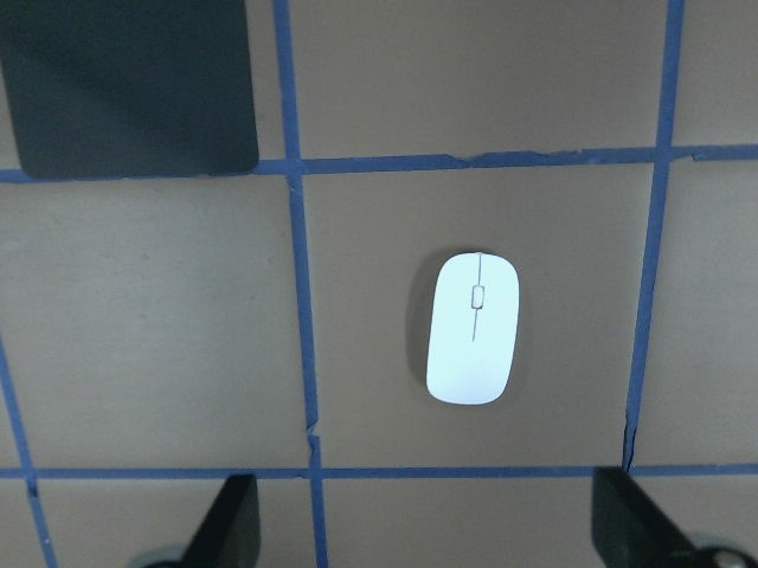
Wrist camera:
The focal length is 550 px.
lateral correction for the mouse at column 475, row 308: right
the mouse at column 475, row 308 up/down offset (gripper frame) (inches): up: 0.7
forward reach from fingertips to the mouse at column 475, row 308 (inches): 8.6
